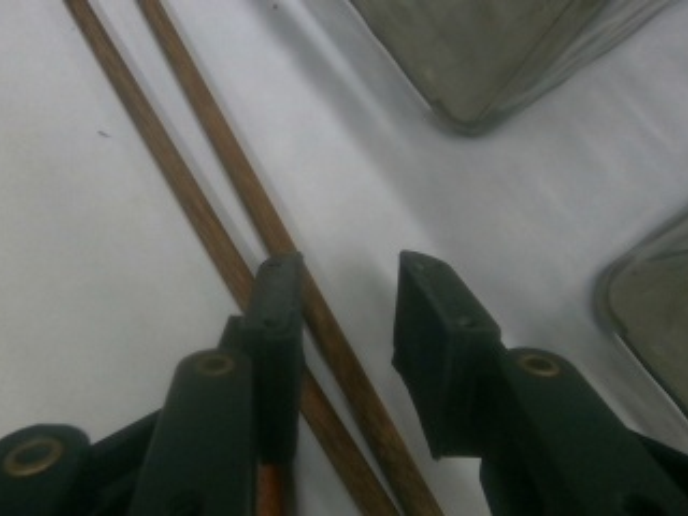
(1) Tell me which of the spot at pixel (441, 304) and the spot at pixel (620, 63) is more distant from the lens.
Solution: The spot at pixel (620, 63)
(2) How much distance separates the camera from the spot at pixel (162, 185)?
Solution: 120 mm
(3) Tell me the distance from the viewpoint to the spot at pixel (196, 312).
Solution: 116 mm
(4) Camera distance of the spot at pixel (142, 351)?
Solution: 113 mm
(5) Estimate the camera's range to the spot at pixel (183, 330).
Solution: 115 mm
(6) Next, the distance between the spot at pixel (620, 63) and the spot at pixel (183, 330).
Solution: 137 mm
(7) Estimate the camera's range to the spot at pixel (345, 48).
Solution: 128 mm
